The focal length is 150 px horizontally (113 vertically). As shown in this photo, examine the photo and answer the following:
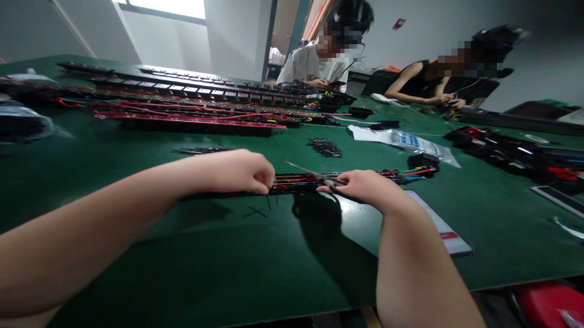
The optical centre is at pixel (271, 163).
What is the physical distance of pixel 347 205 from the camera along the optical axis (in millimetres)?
312

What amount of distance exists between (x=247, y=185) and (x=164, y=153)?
29.7 cm

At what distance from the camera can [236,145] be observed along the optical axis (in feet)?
1.396

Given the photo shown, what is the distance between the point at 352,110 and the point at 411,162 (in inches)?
16.55

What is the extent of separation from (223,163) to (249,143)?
1.003ft

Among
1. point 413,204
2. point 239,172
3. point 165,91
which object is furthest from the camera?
point 165,91

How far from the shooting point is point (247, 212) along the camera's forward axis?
26.8cm

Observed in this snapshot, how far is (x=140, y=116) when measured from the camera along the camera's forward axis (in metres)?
0.406

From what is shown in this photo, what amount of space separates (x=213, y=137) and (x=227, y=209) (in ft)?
0.955

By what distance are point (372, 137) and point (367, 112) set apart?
9.36 inches

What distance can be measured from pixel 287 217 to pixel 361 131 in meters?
0.566

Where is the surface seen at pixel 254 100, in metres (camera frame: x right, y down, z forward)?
(-0.074, -0.373, 0.653)

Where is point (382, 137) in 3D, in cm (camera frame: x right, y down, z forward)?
(44.0, -13.6, 57.7)

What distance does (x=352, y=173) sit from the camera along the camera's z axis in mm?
255

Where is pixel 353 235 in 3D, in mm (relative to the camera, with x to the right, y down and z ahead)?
(150, 175, 267)

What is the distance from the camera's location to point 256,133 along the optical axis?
0.472 metres

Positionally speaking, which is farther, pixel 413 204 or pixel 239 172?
pixel 413 204

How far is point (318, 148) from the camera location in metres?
0.463

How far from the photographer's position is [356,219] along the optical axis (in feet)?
0.948

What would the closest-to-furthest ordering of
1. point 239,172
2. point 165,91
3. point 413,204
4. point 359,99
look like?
1. point 239,172
2. point 413,204
3. point 165,91
4. point 359,99

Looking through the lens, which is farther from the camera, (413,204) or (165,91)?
(165,91)

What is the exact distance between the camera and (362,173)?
9.78 inches
